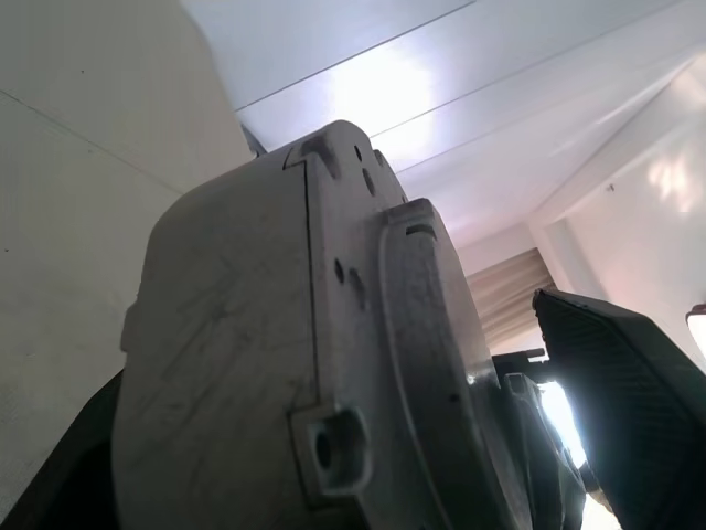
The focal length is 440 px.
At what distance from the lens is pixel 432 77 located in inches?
35.57

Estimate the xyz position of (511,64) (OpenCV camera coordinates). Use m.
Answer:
(0.337, -0.438, 0.922)

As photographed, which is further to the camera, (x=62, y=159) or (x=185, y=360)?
(x=62, y=159)

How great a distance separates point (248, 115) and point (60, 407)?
0.806 m

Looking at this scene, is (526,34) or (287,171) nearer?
(287,171)

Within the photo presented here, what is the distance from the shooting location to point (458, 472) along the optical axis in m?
0.060

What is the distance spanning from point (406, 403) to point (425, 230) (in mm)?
29

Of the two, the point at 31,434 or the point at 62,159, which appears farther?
the point at 62,159

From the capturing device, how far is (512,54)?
2.935 ft

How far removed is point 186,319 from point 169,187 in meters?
0.334

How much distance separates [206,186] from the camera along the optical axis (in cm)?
7.3

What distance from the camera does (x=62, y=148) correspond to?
24.3 centimetres

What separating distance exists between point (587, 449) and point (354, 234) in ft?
0.207

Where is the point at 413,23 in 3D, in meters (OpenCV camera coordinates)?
(0.109, -0.448, 0.787)

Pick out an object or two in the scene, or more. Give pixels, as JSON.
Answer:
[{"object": "mounting lug", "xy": [332, 447]}]

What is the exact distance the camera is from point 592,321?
79 millimetres

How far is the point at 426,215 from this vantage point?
7.7cm

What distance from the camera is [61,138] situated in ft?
0.808
